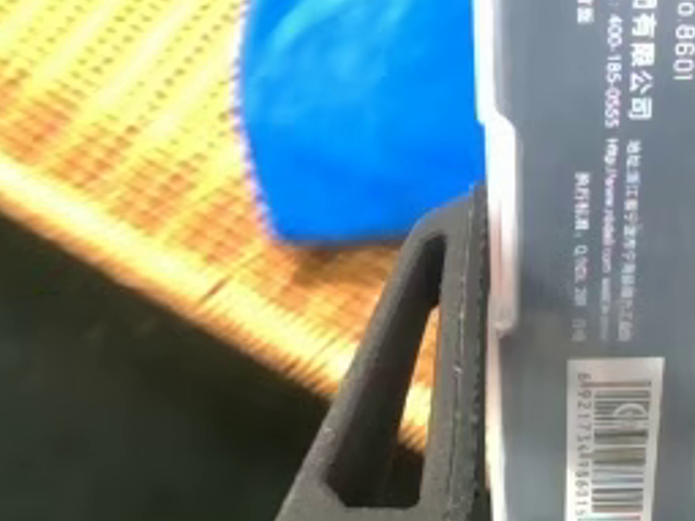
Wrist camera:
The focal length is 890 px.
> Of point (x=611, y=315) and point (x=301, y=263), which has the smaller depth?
Point (x=611, y=315).
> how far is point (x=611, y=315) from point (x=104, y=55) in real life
266 mm.
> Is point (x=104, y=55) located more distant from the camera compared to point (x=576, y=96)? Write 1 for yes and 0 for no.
1
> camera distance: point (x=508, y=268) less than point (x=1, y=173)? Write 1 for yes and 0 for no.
1
